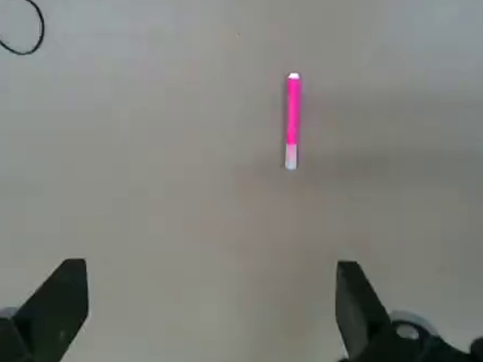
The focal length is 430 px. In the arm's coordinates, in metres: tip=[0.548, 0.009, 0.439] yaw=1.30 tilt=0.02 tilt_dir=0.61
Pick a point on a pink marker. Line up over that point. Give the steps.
Pink marker: pixel (292, 120)
Spot straight below the gripper: (230, 121)
Offset right in the picture ≈ 0.086 m
Offset up in the picture ≈ 0.002 m
Picture right, in the arm's axes = (cos(yaw), sin(yaw)) = (cos(1.30), sin(1.30)) = (0.267, 0.964)
Picture up, in the arm's axes = (-sin(yaw), cos(yaw)) = (-0.964, 0.267)
Move = offset right · picture right + offset up · picture up = 0.086 · (0.267, 0.964) + 0.002 · (-0.964, 0.267) = (0.021, 0.083) m
Goal = tip + move = (0.548, 0.009) + (0.021, 0.083) = (0.569, 0.092) m
Length of the move = √(0.021² + 0.083²) = 0.086 m
Lined up before the move (within 0.02 m)? 0.086 ≥ 0.02, so no
